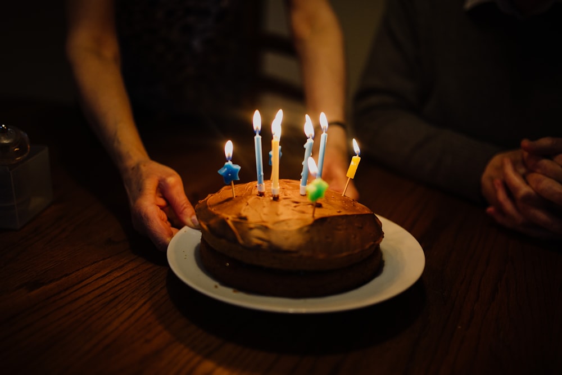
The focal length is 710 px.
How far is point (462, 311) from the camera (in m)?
0.764
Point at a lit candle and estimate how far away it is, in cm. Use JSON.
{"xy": [275, 153], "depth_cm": 77.7}
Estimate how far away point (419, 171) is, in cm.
113.9
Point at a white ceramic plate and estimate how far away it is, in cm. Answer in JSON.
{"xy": [367, 294], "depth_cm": 72.8}
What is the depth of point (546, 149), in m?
0.934
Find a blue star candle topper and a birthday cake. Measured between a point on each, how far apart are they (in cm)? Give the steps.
Blue star candle topper: at (229, 167), depth ≈ 78.4 cm
Birthday cake: at (288, 240), depth ≈ 71.5 cm
Gap across the image ≈ 9.9 cm
Depth gap = 78.4 - 71.5 = 6.9 cm
Total distance = √(gap across the image² + depth gap²) = √(9.9² + 6.9²) = 12.1 cm
